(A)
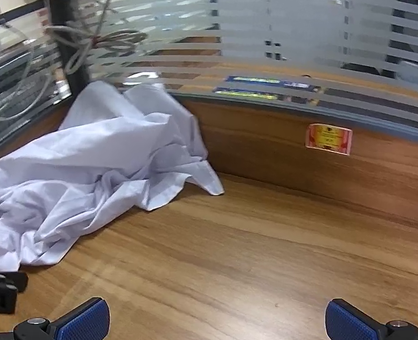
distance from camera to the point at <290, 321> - 13.6 inches
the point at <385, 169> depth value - 16.2 inches
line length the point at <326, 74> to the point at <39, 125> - 19.2 inches
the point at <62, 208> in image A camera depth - 19.5 inches
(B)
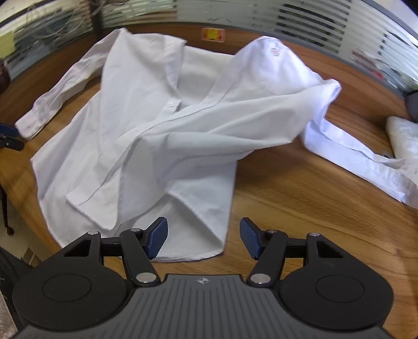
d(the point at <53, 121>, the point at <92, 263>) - 20.1 inches
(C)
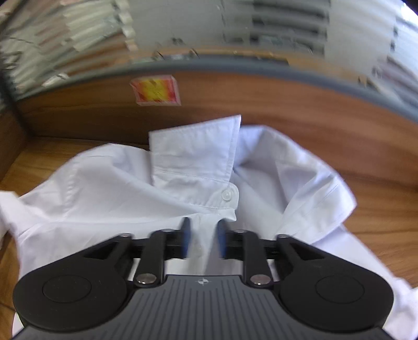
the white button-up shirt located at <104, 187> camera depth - 6.1 inches
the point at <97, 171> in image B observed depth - 10.7 inches
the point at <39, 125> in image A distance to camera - 22.6 inches
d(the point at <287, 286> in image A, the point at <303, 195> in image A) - 6.9 inches
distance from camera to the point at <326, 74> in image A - 15.3 inches
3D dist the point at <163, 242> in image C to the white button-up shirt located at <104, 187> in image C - 4.2 inches
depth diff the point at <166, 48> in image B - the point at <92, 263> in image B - 12.4 inches
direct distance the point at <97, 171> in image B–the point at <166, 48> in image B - 12.3 inches
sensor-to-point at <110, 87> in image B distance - 14.0 inches
